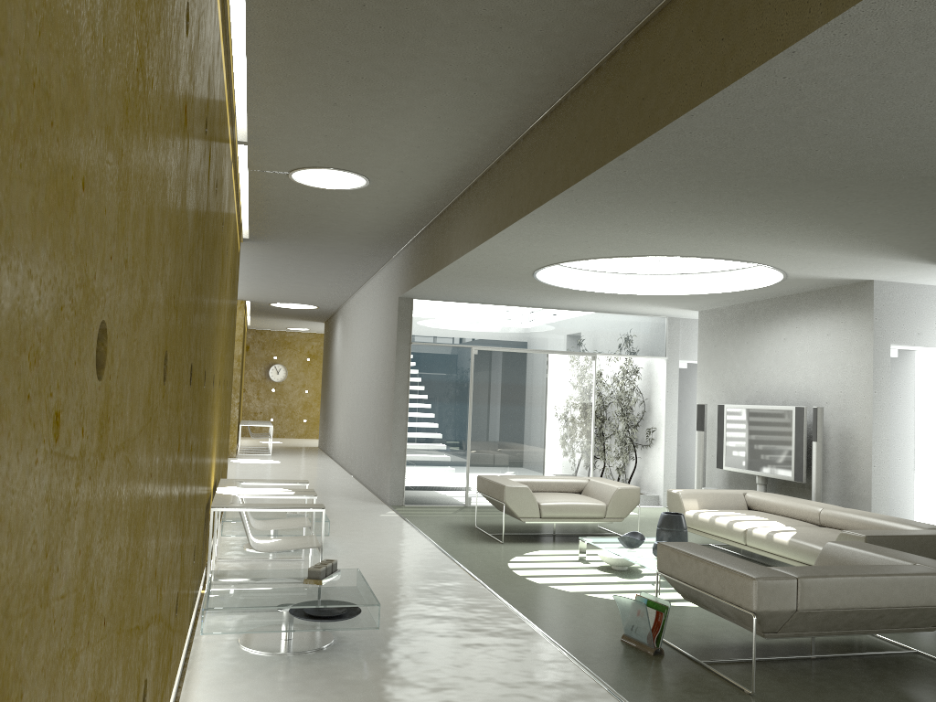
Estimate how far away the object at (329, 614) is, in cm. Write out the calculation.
Edges: (291, 614), (360, 612)
Actual size: about 38.5 cm
Apparent size = sqrt((360 - 291)^2 + (614 - 612)^2) = 69 px
Focal length: about 810 px
Distance from the camera = focal length * actual size / apparent size = 810 * 38.5 / 69 = 452.0 cm
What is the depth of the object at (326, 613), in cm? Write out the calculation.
Edges: (304, 616), (349, 614)
Actual size: about 25.1 cm
Apparent size = sqrt((349 - 304)^2 + (616 - 614)^2) = 45 px
Distance from the camera = focal length * actual size / apparent size = 810 * 25.1 / 45 = 451.8 cm
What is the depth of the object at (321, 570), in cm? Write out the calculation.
Edges: (303, 582), (337, 563)
Actual size: about 23.1 cm
Apparent size = sqrt((337 - 303)^2 + (582 - 563)^2) = 39 px
Distance from the camera = focal length * actual size / apparent size = 810 * 23.1 / 39 = 479.8 cm
